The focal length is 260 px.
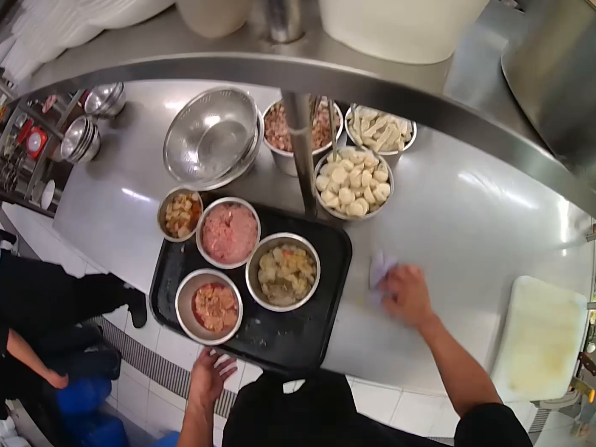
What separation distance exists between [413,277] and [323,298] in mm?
194

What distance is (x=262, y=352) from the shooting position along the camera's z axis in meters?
0.523

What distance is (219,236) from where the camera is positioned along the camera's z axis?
52.1 centimetres

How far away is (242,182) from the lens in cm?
62.7

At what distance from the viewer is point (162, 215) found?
1.805 feet

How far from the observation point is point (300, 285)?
1.645 feet

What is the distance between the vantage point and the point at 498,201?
529 millimetres

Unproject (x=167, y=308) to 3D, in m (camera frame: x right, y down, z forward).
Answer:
(-0.332, 0.205, 0.570)

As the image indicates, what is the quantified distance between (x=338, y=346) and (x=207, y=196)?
1.537ft

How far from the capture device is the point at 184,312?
1.715 ft

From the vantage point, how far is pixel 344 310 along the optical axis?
541mm

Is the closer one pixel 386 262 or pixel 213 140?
pixel 386 262

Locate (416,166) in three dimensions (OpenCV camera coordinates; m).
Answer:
(0.307, -0.154, 0.624)

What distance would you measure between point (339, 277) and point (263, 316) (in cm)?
18.9

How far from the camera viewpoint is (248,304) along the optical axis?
56.7 cm

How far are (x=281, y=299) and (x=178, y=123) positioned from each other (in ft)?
1.536

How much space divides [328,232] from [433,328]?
0.979ft

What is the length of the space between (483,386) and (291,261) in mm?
450

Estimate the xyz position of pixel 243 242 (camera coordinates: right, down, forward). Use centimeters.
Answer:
(-10.7, 3.7, 50.4)
